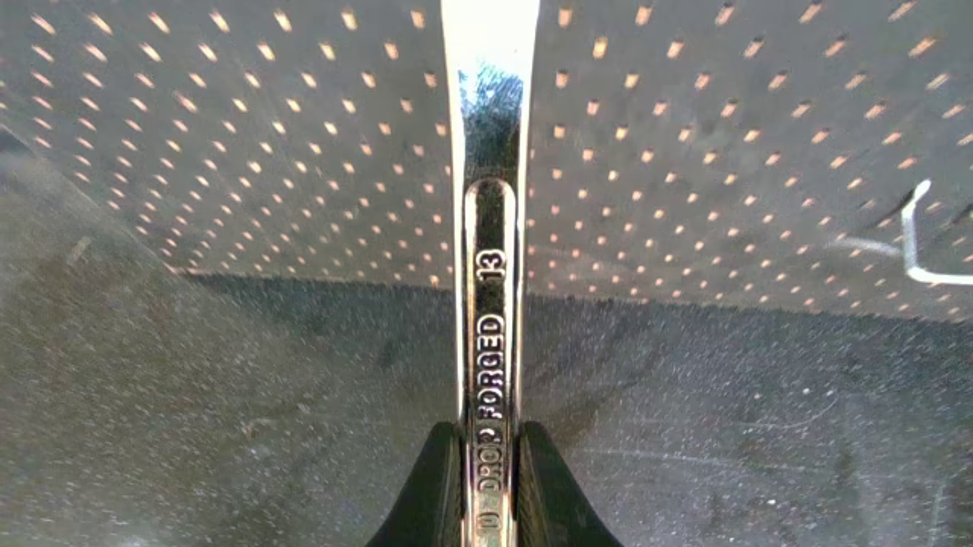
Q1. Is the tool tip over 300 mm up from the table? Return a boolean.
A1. false

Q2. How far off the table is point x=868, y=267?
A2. 51 mm

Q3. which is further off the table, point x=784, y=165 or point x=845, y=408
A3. point x=784, y=165

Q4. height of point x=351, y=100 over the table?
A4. 158 mm

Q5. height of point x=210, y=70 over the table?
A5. 174 mm

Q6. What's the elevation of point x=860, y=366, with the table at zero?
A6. 0 mm

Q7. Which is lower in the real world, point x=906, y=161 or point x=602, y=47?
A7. point x=906, y=161

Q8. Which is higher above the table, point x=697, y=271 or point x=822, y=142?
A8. point x=822, y=142

